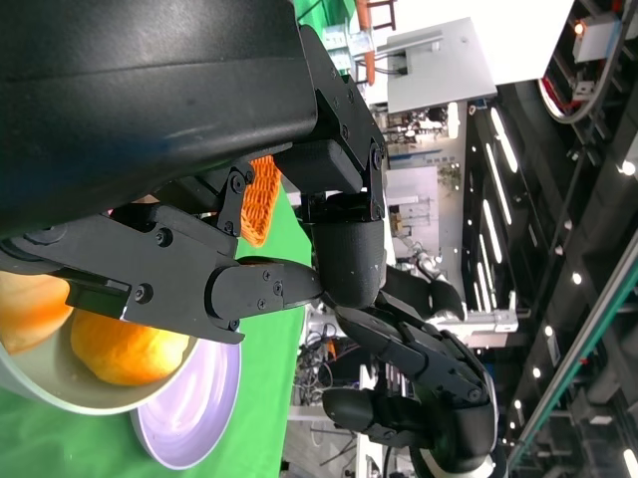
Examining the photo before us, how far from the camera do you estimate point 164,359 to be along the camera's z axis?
10.39 inches

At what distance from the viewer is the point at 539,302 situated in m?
6.161

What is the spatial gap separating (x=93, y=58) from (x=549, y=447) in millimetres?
7456

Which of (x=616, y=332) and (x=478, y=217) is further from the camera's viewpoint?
(x=478, y=217)

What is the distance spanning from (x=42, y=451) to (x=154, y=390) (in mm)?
106

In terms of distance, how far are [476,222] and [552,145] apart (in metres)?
1.495

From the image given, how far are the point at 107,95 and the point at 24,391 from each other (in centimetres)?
17.8

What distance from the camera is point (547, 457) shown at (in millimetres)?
5869

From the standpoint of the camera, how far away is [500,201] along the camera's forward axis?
5.995 m

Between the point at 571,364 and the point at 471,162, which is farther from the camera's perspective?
the point at 471,162

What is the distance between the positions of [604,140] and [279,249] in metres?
4.975

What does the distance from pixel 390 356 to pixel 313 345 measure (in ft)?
8.610

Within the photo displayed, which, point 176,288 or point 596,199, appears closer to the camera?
point 176,288

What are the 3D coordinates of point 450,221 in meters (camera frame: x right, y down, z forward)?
(1.922, -0.285, 6.026)

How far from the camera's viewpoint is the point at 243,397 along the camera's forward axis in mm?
572

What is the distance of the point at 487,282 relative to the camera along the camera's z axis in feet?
20.571

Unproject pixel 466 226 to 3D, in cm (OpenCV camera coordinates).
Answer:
(220.6, -21.1, 612.2)

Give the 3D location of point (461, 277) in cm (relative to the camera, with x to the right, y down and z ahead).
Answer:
(217.4, 60.2, 625.6)

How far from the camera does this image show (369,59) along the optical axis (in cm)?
108.2

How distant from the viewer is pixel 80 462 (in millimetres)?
306

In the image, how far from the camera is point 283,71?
0.313 feet

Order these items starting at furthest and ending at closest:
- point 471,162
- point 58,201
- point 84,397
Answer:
point 471,162
point 84,397
point 58,201

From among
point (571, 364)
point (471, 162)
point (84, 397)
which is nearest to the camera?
point (84, 397)
